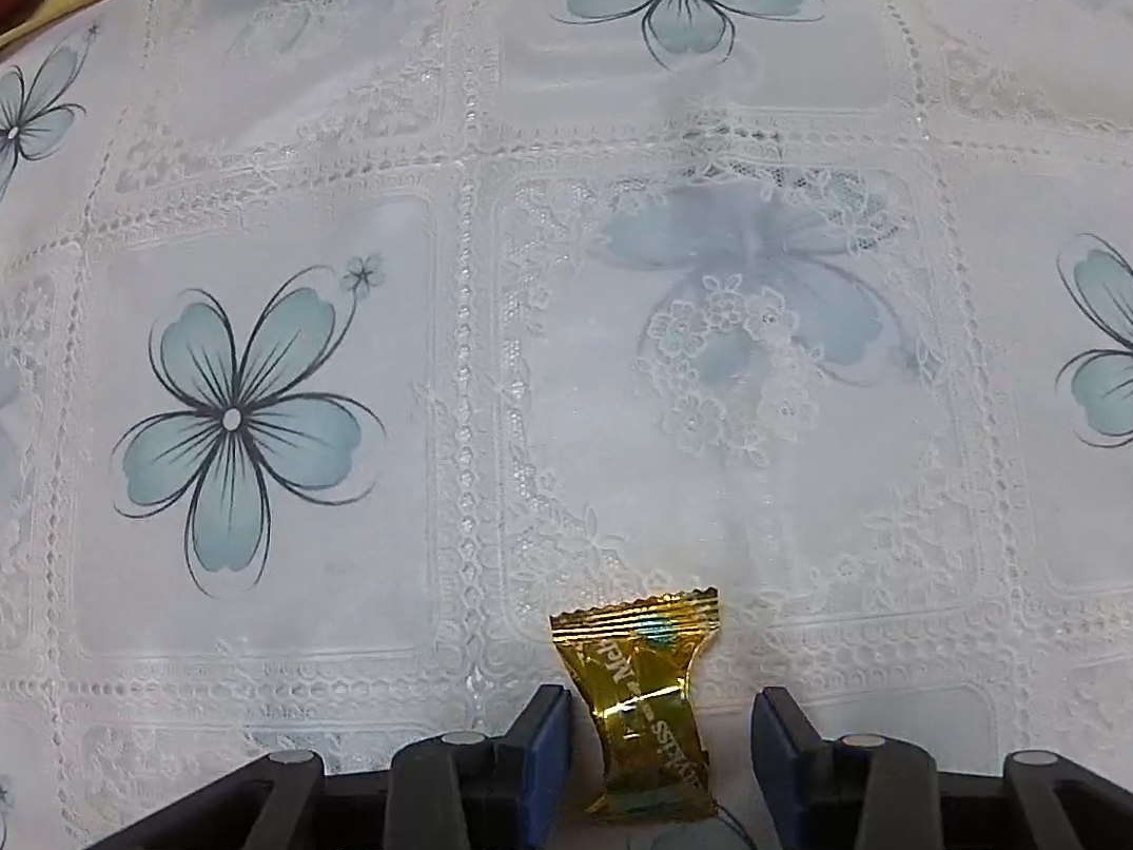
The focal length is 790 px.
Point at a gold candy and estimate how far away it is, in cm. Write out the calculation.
Position in the image: (648, 715)
Endpoints: (633, 601), (657, 820)
Size in pixels = √((657 - 633)² + (820 - 601)²) = 220 px
Actual size ≈ 4.4 cm
Depth = focal length · actual size / size in pixels = 790 · 4.4 / 220 = 15.8 cm
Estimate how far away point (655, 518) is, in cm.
17.4
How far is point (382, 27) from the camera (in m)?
0.193
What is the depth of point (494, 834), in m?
0.101
